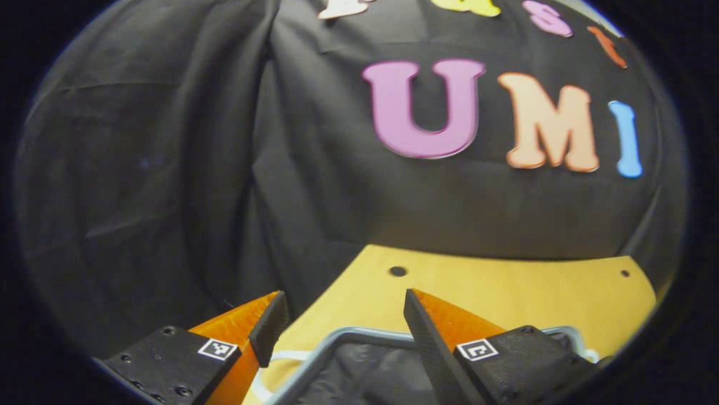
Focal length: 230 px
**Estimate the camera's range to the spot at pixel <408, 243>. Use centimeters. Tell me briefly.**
Along the camera's viewing axis, the spot at pixel <408, 243> is 71.2 cm out.

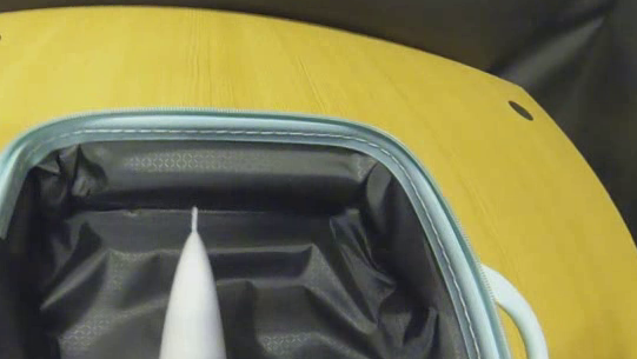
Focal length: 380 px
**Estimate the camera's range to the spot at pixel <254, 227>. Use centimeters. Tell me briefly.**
Along the camera's viewing axis, the spot at pixel <254, 227> is 22.0 cm out.

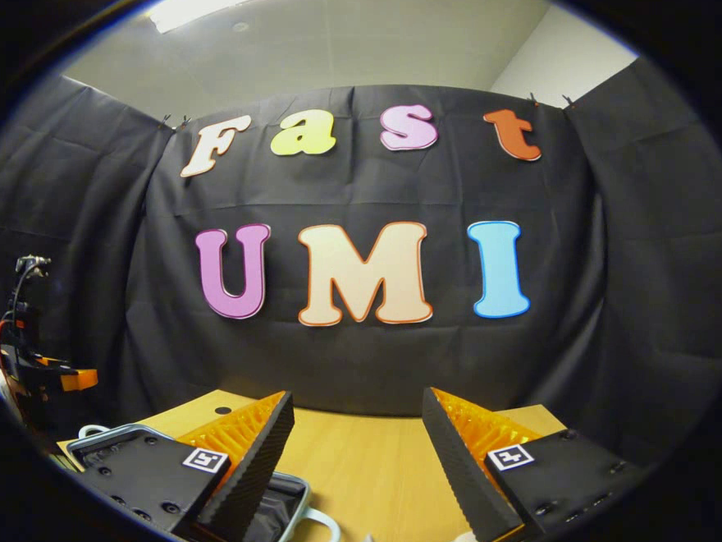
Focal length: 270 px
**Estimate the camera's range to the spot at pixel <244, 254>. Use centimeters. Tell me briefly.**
Along the camera's viewing axis, the spot at pixel <244, 254> is 73.6 cm out.

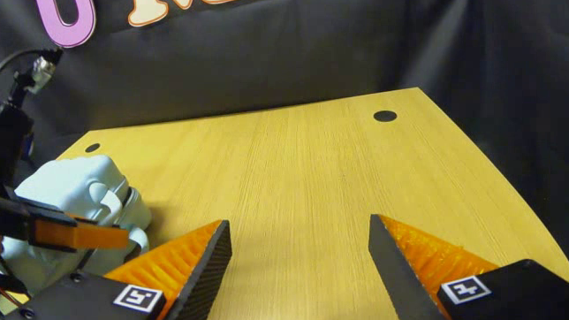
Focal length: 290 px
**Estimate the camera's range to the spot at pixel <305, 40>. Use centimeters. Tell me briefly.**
Along the camera's viewing axis, the spot at pixel <305, 40> is 66.1 cm out.

